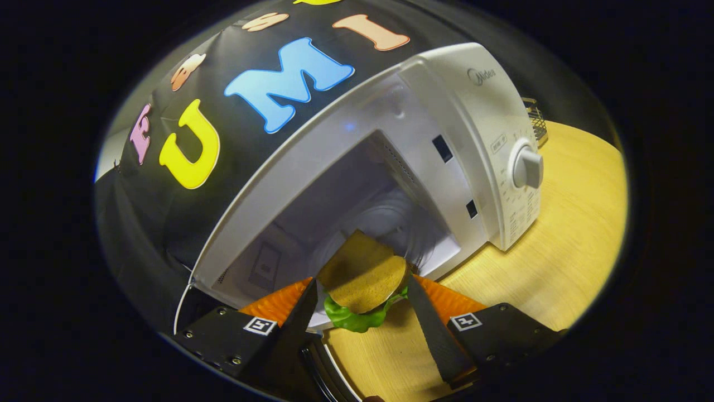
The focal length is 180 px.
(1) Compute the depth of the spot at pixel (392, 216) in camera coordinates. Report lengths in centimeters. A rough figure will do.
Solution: 30 centimeters from the camera.
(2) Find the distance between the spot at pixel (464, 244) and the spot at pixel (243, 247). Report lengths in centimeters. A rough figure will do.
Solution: About 21 centimeters apart.
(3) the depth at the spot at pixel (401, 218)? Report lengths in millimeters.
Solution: Depth: 286 millimeters.
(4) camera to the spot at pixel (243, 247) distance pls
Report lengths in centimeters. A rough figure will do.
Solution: Somewhere near 12 centimeters.
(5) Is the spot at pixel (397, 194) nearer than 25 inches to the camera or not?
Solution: yes
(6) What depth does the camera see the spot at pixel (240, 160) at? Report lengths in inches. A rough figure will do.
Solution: Depth: 19 inches.
